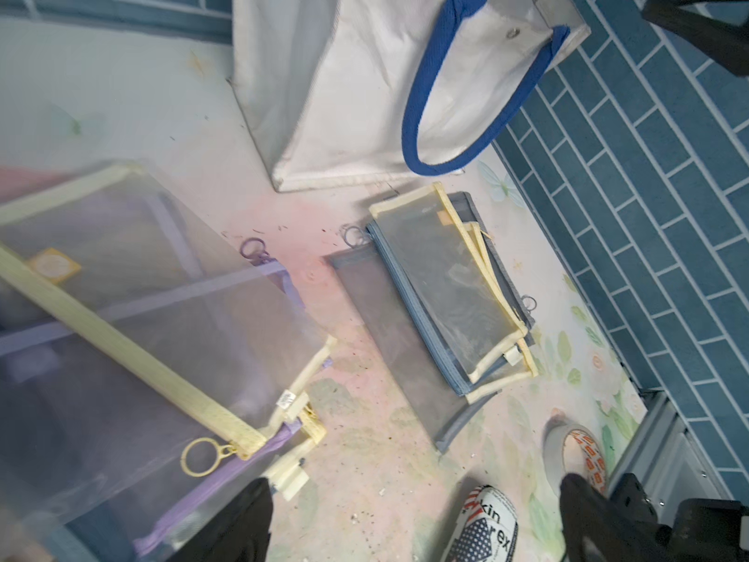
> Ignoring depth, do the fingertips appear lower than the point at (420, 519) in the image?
no
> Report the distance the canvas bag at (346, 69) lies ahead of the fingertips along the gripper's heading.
25.9 centimetres
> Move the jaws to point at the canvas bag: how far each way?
5.9 centimetres left / 13.2 centimetres up
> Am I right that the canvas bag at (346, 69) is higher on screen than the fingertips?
yes
